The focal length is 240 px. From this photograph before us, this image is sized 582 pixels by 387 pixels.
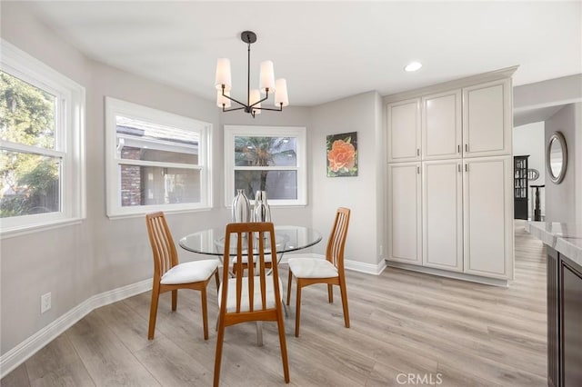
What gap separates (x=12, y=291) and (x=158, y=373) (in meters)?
1.12

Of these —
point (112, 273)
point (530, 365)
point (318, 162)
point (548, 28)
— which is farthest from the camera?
point (318, 162)

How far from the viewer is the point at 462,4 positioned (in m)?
1.66

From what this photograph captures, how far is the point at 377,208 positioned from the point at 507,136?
1.57m

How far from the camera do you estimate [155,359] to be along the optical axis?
5.28ft

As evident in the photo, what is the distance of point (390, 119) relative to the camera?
3.36m

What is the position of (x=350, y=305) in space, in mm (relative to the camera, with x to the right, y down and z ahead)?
(576, 1086, 2336)

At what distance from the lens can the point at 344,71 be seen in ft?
8.66

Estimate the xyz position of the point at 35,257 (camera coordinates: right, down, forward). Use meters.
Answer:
(-1.84, 0.46, 1.74)

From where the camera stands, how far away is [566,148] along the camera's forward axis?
357 cm

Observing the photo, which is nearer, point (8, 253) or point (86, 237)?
point (8, 253)

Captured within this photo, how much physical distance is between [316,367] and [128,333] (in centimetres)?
149

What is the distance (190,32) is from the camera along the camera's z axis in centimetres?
194

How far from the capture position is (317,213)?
3707mm

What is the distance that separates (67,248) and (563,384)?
3.27m

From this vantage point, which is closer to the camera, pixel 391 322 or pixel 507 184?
pixel 391 322

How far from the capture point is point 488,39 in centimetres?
206

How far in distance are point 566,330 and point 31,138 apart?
3399 millimetres

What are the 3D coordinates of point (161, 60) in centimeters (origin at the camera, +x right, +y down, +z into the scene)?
(-127, -130, 236)

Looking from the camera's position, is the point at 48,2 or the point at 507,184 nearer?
the point at 48,2

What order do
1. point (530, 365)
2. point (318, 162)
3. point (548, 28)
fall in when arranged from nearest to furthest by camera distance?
point (530, 365)
point (548, 28)
point (318, 162)

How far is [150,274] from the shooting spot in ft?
9.11

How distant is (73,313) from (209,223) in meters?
1.63
